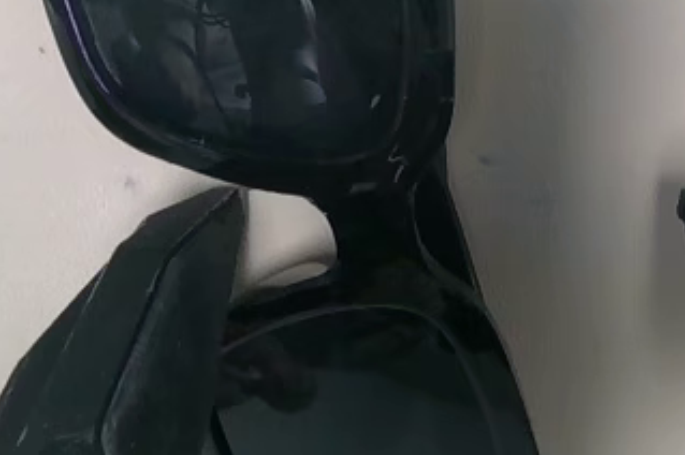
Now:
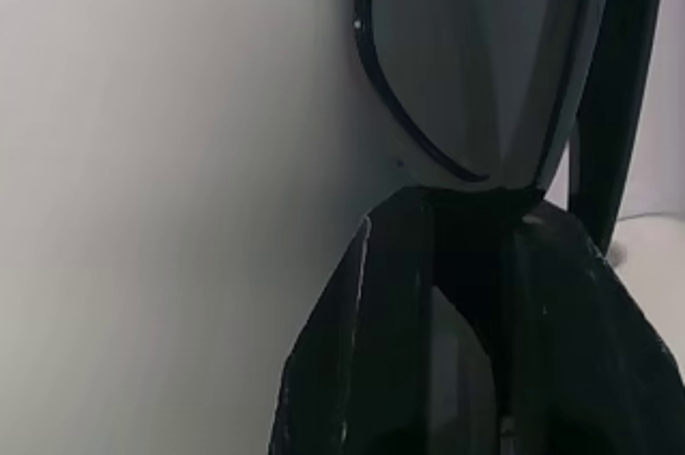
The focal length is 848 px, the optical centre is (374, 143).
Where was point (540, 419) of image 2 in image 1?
on the gripper
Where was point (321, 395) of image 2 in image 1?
on the gripper
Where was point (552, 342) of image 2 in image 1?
on the gripper
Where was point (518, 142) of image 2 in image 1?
on the gripper
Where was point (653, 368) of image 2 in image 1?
on the gripper
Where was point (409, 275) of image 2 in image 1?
on the gripper
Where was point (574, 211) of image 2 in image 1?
on the gripper
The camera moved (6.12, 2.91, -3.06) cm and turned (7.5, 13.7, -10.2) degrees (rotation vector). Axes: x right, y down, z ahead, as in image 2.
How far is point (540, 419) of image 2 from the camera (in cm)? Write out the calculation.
In image 1: it moves with the camera, so can't triangulate
Depth by eye ≈ 8.2 cm
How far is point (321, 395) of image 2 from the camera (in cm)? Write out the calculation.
In image 1: it moves with the camera, so can't triangulate
Depth by eye ≈ 8.6 cm
